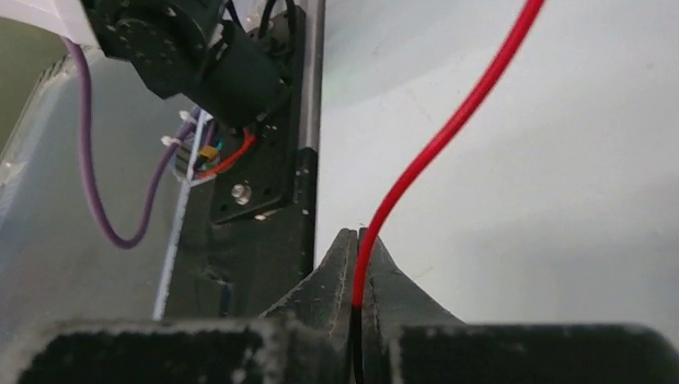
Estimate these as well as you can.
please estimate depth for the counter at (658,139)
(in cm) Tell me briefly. Close to 20.1 centimeters.
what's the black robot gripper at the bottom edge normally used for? It's normally used for gripping and moving objects.
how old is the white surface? Can't tell its age from the photo.
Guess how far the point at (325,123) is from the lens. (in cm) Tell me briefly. About 33.2 centimeters from the camera.
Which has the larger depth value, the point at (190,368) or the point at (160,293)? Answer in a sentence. The point at (160,293) is deeper.
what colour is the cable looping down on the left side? The looping cable on the left is purple.
